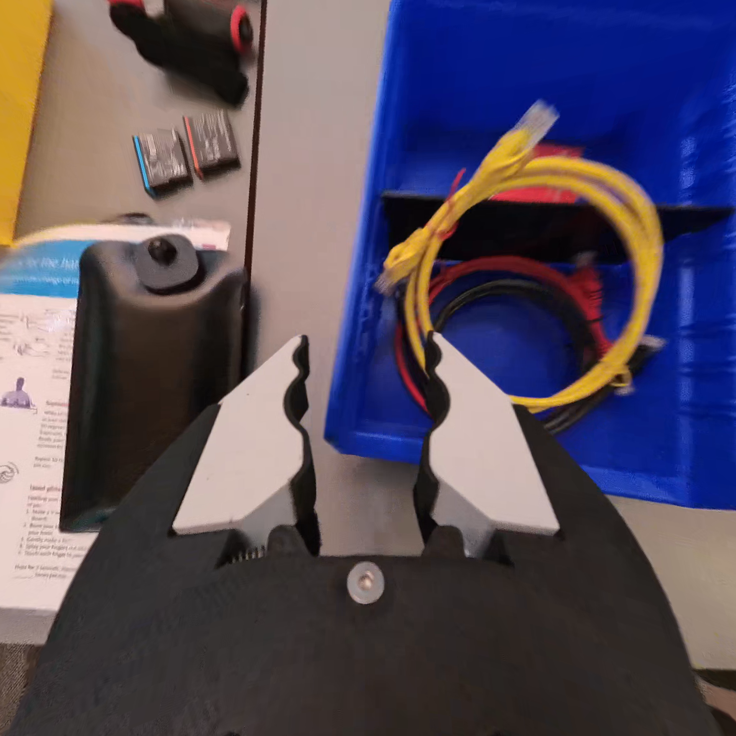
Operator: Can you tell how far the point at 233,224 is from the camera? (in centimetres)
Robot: 28.0 cm.
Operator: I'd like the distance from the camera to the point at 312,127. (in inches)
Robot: 10.7 in.
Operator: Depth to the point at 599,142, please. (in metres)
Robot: 0.259 m.
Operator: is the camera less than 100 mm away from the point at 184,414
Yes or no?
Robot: No.
